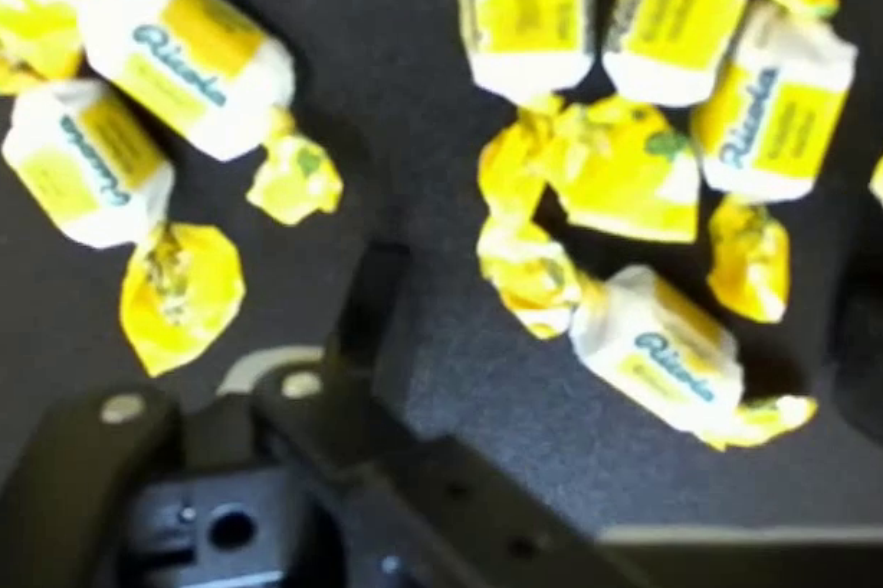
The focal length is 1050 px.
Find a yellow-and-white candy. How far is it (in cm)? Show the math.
Pixel: (174, 42)
Endpoints: (182, 136), (267, 34)
Apparent span = sqrt((267 - 182)^2 + (136 - 34)^2) = 133 px
Actual span: about 1.7 cm
Distance from the camera = focal length * actual span / apparent span = 1050 * 1.7 / 133 = 13.4 cm
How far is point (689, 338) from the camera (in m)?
0.145
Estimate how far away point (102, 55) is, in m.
0.136
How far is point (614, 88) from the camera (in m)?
0.142
